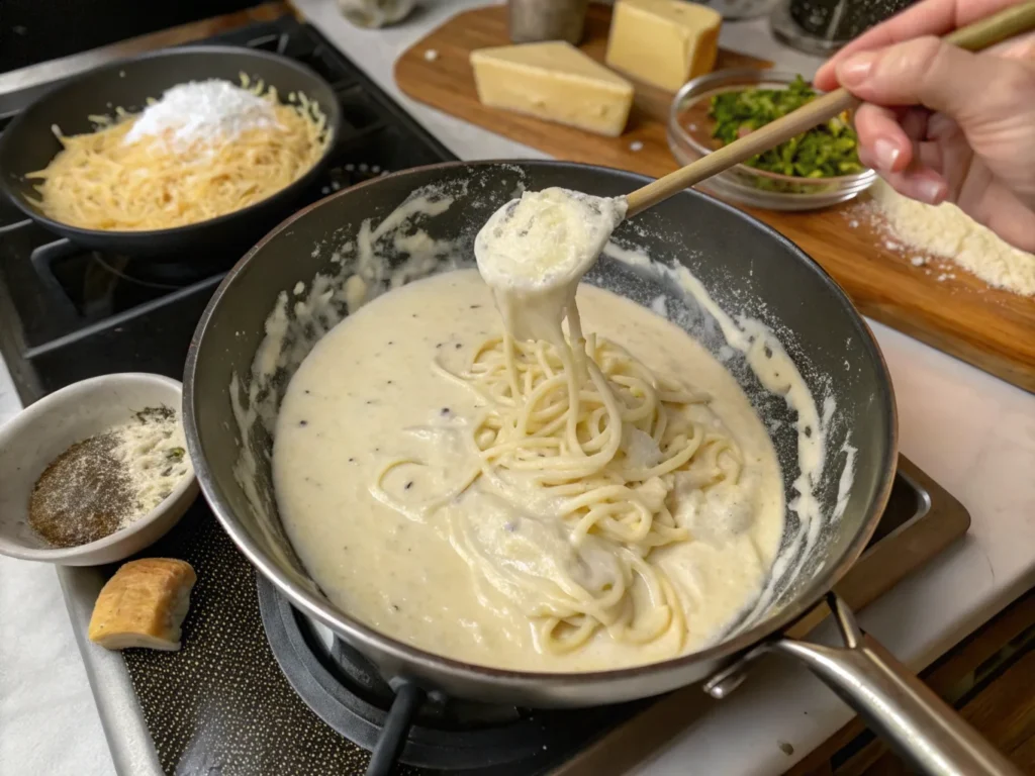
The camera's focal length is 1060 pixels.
length (the ground spice in bowl located at [110, 479]) = 7.9 cm.
the piece of bread width across = 4.9 cm.
the glass bowl located at [744, 176] width, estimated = 10.8 cm.
the glass bowl located at [744, 176] ↔ the block of hard cheese located at [554, 86] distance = 13.8 cm.
true width of the cooked spaghetti pasta located at [593, 478] = 12.8 cm.
